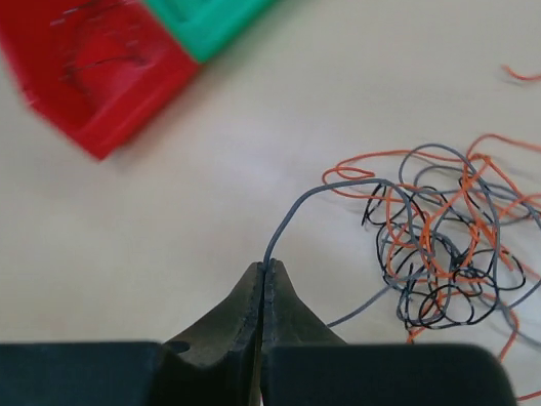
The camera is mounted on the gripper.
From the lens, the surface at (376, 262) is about 273 mm away.
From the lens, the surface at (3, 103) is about 424 mm away.
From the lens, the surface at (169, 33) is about 318 mm away.
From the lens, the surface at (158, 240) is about 333 mm away.
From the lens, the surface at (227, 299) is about 104 mm away.
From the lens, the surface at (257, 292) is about 108 mm away.
